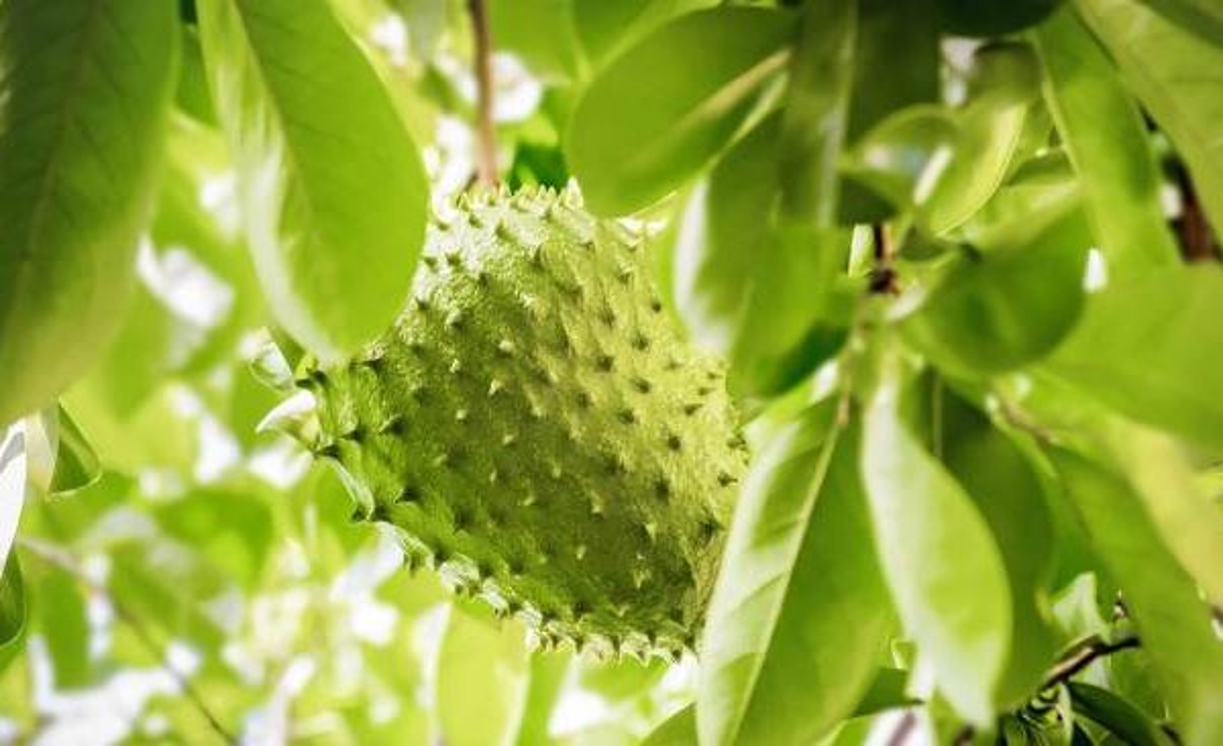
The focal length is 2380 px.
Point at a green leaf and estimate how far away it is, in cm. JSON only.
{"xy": [936, 559], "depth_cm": 67.5}
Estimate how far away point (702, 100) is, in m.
0.80
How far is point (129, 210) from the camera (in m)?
0.84
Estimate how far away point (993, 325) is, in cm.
72.1
